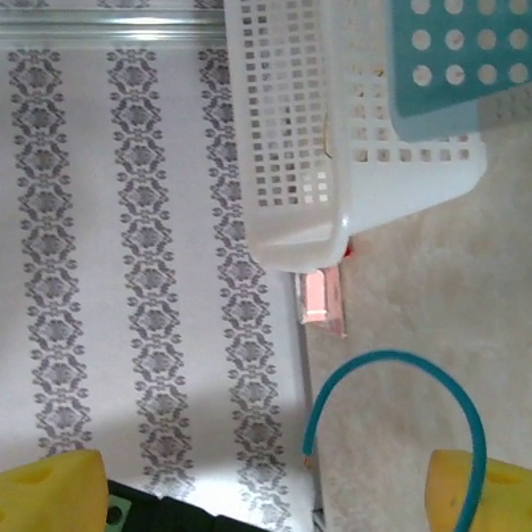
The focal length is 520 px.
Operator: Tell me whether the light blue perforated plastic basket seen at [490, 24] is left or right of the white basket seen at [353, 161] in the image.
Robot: right
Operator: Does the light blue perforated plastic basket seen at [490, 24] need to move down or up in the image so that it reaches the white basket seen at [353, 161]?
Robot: down
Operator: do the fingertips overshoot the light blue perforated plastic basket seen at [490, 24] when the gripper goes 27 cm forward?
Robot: Yes
